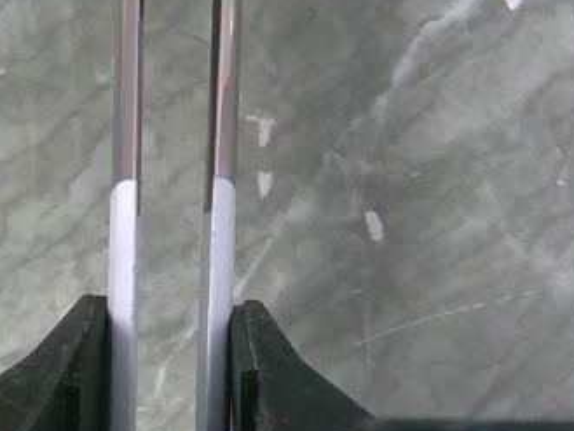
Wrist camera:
Checking: how far is the spot at column 262, row 100 from my camera right now? Answer: 8.3 inches
Checking: how far is the spot at column 124, row 330 from my camera right now? Answer: 5.3 inches
Checking: how far is the spot at column 9, row 396 from my camera right now? Answer: 3.6 inches
Checking: how far is the spot at column 74, row 273 from my camera right now? Answer: 8.1 inches
Checking: how far is the spot at column 81, row 199 from my camera right now? Answer: 8.2 inches
Checking: how far is the spot at column 241, row 252 from my camera right now? Answer: 8.1 inches
Quick sanity check: the spot at column 391, row 414 more than 10 inches out from the camera? Answer: no
how far away is the spot at column 262, row 100 from the spot at column 124, row 330 Answer: 3.7 inches
